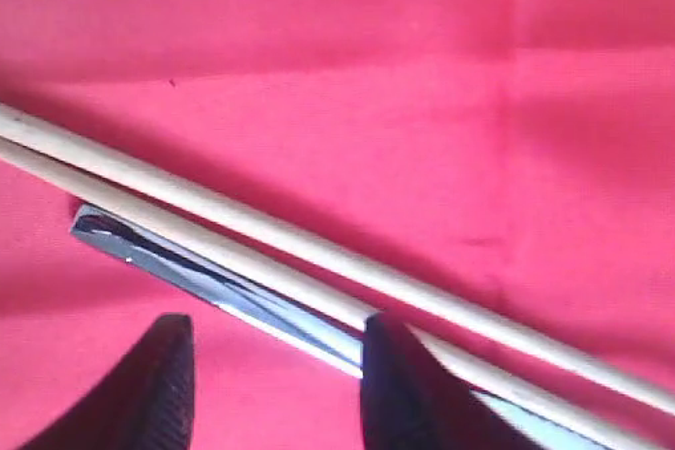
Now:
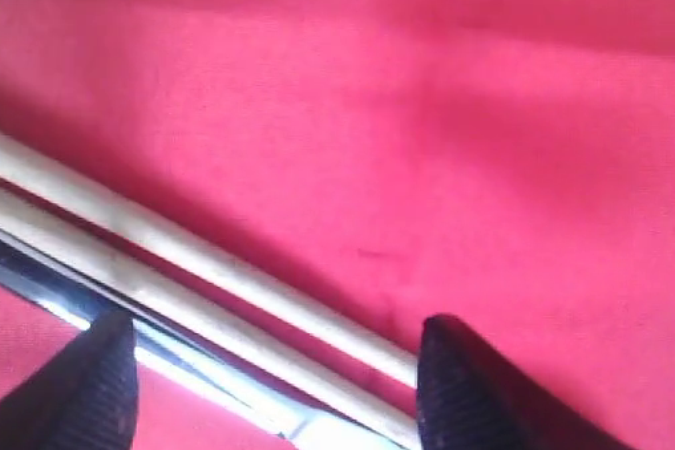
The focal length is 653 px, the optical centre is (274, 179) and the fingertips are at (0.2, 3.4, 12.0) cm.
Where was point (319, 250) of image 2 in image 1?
[431, 243]
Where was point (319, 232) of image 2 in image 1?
[429, 228]
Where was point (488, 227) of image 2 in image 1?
[571, 207]
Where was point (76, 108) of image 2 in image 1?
[234, 154]
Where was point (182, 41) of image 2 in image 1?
[306, 94]
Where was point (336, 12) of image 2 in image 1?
[420, 53]
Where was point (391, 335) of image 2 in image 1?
[503, 310]
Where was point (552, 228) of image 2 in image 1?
[629, 202]
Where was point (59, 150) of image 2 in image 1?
[223, 186]
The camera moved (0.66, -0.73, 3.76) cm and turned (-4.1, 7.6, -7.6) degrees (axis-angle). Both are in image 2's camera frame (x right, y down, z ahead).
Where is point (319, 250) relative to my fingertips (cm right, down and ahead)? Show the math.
Same point in image 1: (431, 243)
Lens distortion: small
Corrected for the turn = (431, 243) rotated by (4.1, -7.6, 7.6) degrees = (335, 209)
Disparity in y = 209 - 250 = -41 px
Pixels from centre = 209 - 179 = 30 px
Depth = (focal length · move down - pixels from centre · move ahead) / disparity = (653 · (-0.73) - 30 · 3.76) / (-41) = (-476.69 - 112.8) / (-41) = -589.49 / (-41) = 14.4 cm
Right of the camera = (x - centre x) · depth / focal length = (319 - 274) · 14.4 / 653 = 1.0 cm
Down from the camera = (y - centre y) · depth / focal length = (250 - 179) · 14.4 / 653 = 1.6 cm
Offset = (right, down, depth) - fingertips = (1.0, 1.6, 14.4) - (0.2, 3.4, 12.0) = (0.8, -1.8, 2.4) cm
Would closing now pinch that exact spot? no
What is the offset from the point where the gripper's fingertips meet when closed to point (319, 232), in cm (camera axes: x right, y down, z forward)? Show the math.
Same point in image 1: (429, 228)
Lens distortion: small
Corrected for the turn = (429, 228) rotated by (4.1, -7.6, 7.6) degrees = (335, 195)
Disparity in y = 195 - 232 = -37 px
Pixels from centre = 195 - 179 = 16 px
Depth = (focal length · move down - pixels from centre · move ahead) / disparity = (653 · (-0.73) - 16 · 3.76) / (-37) = (-476.69 - 60.16) / (-37) = -536.85 / (-37) = 14.5 cm
Right of the camera = (x - centre x) · depth / focal length = (319 - 274) · 14.5 / 653 = 1.0 cm
Down from the camera = (y - centre y) · depth / focal length = (232 - 179) · 14.5 / 653 = 1.2 cm
Offset = (right, down, depth) - fingertips = (1.0, 1.2, 14.5) - (0.2, 3.4, 12.0) = (0.8, -2.2, 2.5) cm
Would closing now pinch that exact spot? no
